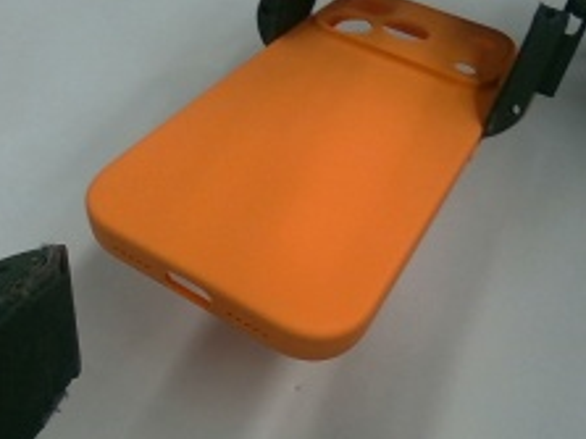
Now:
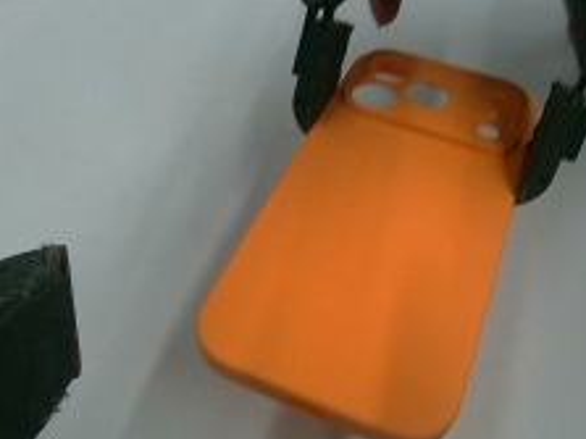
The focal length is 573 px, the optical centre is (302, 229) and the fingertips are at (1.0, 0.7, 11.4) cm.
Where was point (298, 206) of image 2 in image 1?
[232, 100]
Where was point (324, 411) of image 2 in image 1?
[225, 300]
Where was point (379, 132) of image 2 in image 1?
[345, 51]
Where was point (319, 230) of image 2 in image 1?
[248, 123]
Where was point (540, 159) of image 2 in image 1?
[511, 88]
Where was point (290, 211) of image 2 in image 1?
[222, 103]
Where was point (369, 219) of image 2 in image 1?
[307, 123]
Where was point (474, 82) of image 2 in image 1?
[458, 26]
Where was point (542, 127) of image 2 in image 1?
[519, 57]
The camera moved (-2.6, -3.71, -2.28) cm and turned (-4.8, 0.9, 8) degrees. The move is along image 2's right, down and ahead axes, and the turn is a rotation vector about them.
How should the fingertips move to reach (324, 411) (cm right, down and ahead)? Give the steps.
Same point in image 1: (225, 300)
Lens distortion: small
Without the rotation = (225, 300) rotated by (4.8, -0.9, -8) degrees = (224, 262)
Parallax in y = 262 − 411 = -149 px
Pixels from centre = 262 − 229 = 33 px
Depth = (focal length × move down − pixels from centre × move ahead) ÷ parallax = (573 × (-3.71) − 33 × (-2.28)) ÷ (-149) = (-2125.83 − (-75.24)) ÷ (-149) = -2050.59 ÷ (-149) = 13.8 cm
Right of the camera = (x − centre x) × depth ÷ focal length = (324 − 302) × 13.8 ÷ 573 = 0.5 cm
Down from the camera = (y − centre y) × depth ÷ focal length = (411 − 229) × 13.8 ÷ 573 = 4.4 cm
From the fingertips = (right, down, depth) − fingertips = (0.5, 4.4, 13.8) − (1.0, 0.7, 11.4) = (-0.5, 3.7, 2.4) cm
Would closing now pinch that exact spot? no
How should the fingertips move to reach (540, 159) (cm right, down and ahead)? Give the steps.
Same point in image 1: (511, 88)
Lens distortion: small
Without the rotation = (511, 88) rotated by (4.8, -0.9, -8) degrees = (481, 9)
Parallax in y = 9 − 159 = -150 px
Pixels from centre = 9 − 229 = -220 px
Depth = (focal length × move down − pixels from centre × move ahead) ÷ parallax = (573 × (-3.71) − (-220) × (-2.28)) ÷ (-150) = (-2125.83 − 501.6) ÷ (-150) = -2627.43 ÷ (-150) = 17.5 cm
Right of the camera = (x − centre x) × depth ÷ focal length = (540 − 302) × 17.5 ÷ 573 = 7.3 cm
Down from the camera = (y − centre y) × depth ÷ focal length = (159 − 229) × 17.5 ÷ 573 = -2.1 cm
From the fingertips = (right, down, depth) − fingertips = (7.3, -2.1, 17.5) − (1.0, 0.7, 11.4) = (6.3, -2.8, 6.1) cm
Would closing now pinch that exact spot? no
